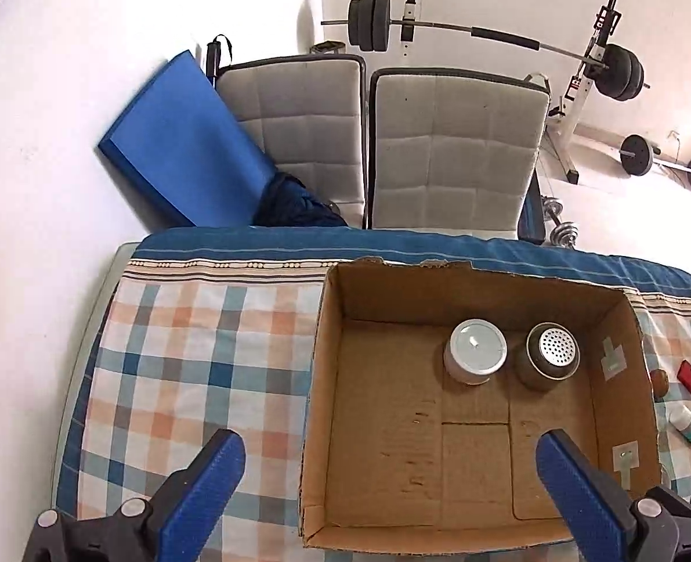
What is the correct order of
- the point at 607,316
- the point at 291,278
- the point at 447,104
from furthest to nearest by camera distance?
the point at 447,104 > the point at 291,278 > the point at 607,316

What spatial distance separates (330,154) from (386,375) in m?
0.604

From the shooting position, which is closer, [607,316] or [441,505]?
[441,505]

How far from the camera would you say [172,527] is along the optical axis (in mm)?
62

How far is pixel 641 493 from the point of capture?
0.630 ft

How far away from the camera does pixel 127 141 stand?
462mm

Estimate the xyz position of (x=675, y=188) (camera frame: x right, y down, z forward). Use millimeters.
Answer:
(2118, -716, 1532)

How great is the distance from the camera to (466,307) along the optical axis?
0.345 metres

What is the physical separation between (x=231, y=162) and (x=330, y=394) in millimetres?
577

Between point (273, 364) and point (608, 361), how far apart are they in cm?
36.5

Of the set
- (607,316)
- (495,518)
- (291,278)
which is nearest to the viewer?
(495,518)

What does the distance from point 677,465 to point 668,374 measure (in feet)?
0.417

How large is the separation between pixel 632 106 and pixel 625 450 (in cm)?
224.4

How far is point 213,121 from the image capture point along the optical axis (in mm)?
643

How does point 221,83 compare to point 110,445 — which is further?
point 221,83

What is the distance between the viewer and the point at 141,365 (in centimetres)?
37.3

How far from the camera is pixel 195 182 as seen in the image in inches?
24.47

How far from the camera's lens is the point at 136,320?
0.408m

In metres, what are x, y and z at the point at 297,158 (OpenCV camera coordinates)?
(-0.119, -0.297, 0.822)

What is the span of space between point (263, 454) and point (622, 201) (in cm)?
200.2

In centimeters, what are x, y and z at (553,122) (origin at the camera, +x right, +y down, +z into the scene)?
(112.9, -94.5, 163.0)

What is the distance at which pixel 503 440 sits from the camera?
304 mm
